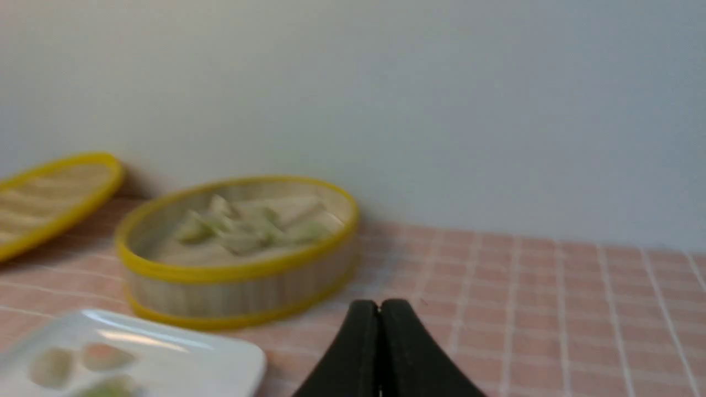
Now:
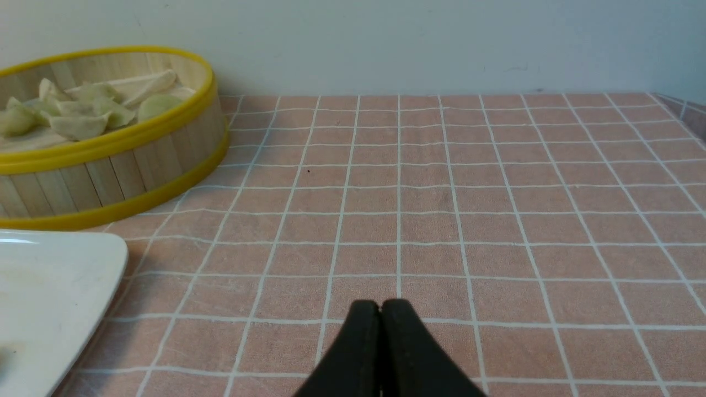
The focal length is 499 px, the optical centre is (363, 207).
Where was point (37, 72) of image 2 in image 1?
[216, 191]
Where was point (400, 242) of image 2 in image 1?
[506, 387]
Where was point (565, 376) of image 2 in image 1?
out of view
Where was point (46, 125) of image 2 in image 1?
[215, 237]
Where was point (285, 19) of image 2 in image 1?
[417, 163]
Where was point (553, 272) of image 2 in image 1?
out of view
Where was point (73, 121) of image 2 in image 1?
[237, 239]
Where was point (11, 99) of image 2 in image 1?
[192, 213]
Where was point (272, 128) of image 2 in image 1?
[394, 254]
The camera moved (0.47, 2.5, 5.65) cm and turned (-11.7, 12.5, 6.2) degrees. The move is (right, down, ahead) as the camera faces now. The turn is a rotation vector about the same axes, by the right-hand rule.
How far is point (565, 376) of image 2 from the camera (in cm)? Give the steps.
Same point in image 1: out of view, so can't triangulate
Estimated depth ≈ 28.0 cm
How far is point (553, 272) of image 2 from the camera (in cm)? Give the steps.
Same point in image 1: out of view, so can't triangulate
Estimated depth ≈ 34.7 cm
